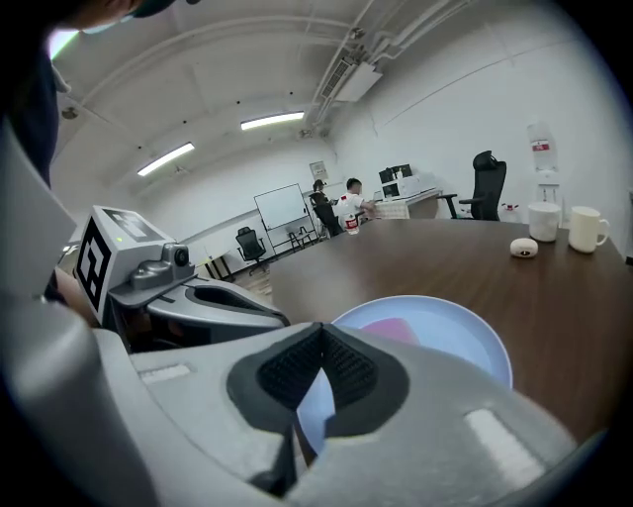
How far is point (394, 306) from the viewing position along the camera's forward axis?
0.235 metres

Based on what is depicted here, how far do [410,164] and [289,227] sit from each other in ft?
10.593

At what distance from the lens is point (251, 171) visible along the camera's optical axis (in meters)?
3.738

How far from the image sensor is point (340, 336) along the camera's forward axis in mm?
83

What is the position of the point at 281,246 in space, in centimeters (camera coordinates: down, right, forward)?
(-7.3, -103.5, 399.9)

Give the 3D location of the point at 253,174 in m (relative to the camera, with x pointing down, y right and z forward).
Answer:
(-2.073, -1.843, 3.762)

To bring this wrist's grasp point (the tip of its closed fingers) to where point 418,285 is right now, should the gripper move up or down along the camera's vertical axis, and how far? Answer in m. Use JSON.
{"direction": "down", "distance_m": 0.028}

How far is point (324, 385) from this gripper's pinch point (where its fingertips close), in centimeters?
13.9

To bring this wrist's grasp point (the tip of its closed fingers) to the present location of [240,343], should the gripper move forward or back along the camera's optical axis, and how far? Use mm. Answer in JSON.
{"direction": "back", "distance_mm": 41}

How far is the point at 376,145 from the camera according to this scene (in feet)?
9.771

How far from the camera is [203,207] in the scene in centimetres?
339.8

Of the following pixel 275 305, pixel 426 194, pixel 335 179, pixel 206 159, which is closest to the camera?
pixel 275 305

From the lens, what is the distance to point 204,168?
129.50 inches

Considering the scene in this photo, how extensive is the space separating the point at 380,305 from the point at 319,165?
4934 millimetres

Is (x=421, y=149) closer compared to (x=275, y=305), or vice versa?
(x=275, y=305)

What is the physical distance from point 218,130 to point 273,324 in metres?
4.279

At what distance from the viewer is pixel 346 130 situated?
3562 millimetres

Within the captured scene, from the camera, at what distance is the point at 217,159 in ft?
11.090

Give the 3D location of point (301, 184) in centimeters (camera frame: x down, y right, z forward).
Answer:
(-189.3, -54.1, 421.5)

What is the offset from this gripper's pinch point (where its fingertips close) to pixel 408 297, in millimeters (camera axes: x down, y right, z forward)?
(30, 159, 121)

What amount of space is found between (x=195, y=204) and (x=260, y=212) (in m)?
1.899

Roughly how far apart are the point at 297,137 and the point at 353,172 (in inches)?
82.01

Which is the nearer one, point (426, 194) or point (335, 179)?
point (426, 194)

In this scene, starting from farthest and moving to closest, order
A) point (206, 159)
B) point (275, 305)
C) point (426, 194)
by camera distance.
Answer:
1. point (206, 159)
2. point (426, 194)
3. point (275, 305)

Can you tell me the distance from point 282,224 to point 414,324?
397.7 centimetres

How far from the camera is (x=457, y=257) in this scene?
0.312m

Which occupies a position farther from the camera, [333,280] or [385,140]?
[385,140]
